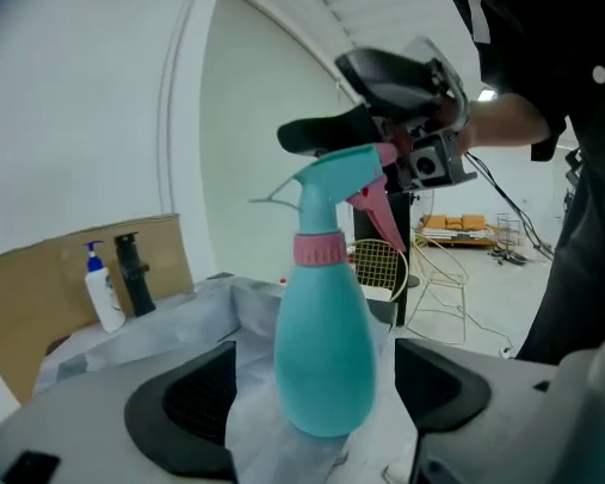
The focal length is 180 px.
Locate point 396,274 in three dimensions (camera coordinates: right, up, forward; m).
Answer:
(0.710, -0.247, 1.233)

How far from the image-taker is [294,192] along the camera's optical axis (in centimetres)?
121.1

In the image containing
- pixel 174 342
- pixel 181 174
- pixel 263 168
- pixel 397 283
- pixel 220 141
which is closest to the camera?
pixel 174 342

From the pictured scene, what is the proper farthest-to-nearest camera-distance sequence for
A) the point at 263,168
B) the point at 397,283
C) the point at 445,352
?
1. the point at 397,283
2. the point at 263,168
3. the point at 445,352

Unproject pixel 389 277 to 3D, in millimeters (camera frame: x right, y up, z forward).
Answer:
(667, -270, 1266)

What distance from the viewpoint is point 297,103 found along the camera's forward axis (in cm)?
119.9

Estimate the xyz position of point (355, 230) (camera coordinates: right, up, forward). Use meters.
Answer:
(0.403, 0.090, 1.343)

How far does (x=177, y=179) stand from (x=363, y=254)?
1239mm

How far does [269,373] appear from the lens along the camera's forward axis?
0.969 ft

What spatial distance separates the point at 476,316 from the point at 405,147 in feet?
6.050

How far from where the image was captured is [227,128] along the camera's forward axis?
77.6 cm

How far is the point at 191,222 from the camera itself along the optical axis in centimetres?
50.9

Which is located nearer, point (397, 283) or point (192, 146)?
point (192, 146)

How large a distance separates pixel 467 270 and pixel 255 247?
109.86 inches

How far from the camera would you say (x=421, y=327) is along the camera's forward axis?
1192 millimetres

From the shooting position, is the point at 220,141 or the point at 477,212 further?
the point at 477,212

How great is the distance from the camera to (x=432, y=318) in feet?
4.078

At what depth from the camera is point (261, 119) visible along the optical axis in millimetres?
942

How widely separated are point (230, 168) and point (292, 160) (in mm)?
510

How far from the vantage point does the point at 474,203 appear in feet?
9.651

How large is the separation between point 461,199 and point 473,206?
32.8cm

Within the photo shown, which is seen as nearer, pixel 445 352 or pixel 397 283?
pixel 445 352

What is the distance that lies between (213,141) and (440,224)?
4.571 metres
